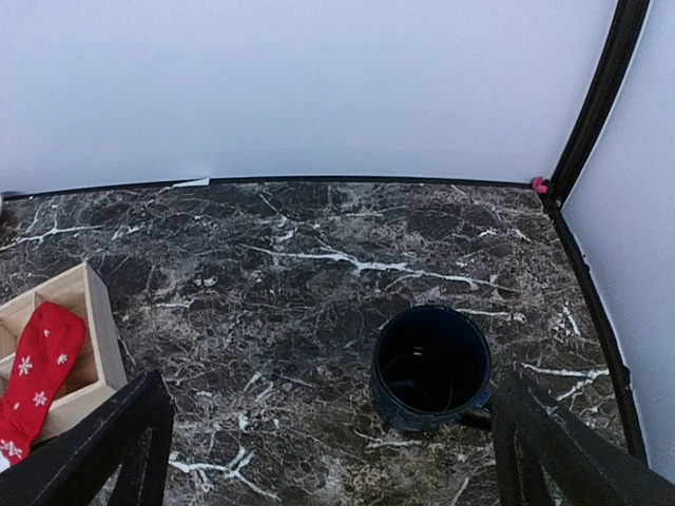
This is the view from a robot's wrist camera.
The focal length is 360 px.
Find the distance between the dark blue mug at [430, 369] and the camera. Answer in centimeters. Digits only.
30.7

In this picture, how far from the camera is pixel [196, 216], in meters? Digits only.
0.461

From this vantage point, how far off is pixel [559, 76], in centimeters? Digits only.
38.0

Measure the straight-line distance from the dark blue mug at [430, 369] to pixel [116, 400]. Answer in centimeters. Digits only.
29.3

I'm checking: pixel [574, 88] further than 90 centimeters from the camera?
No.

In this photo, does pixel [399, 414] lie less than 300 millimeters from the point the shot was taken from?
Yes.

